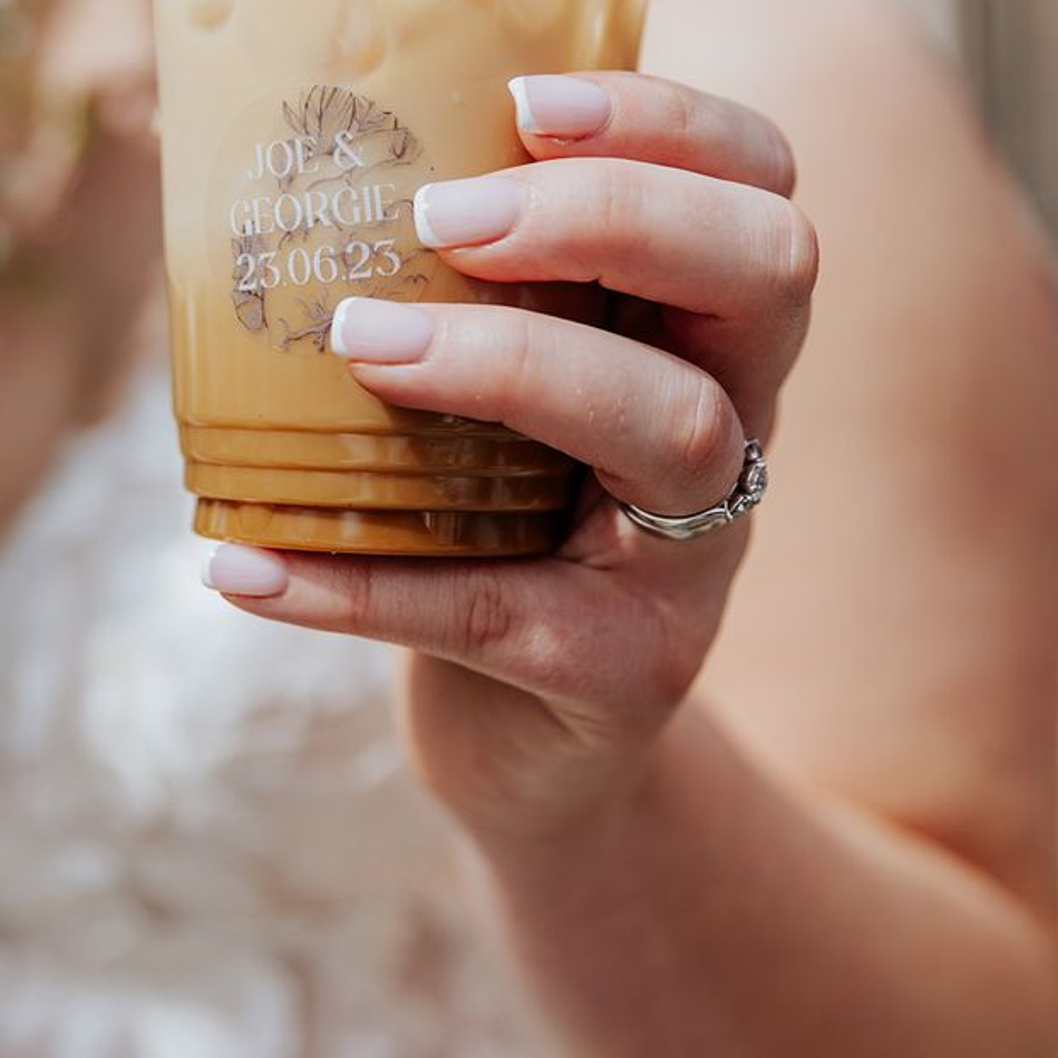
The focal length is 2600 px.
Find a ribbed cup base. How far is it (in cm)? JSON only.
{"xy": [380, 531], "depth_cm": 39.0}
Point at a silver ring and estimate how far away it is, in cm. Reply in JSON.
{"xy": [718, 511], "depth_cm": 39.0}
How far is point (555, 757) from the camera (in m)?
0.430
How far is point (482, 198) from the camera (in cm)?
36.9
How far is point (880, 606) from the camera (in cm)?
58.1
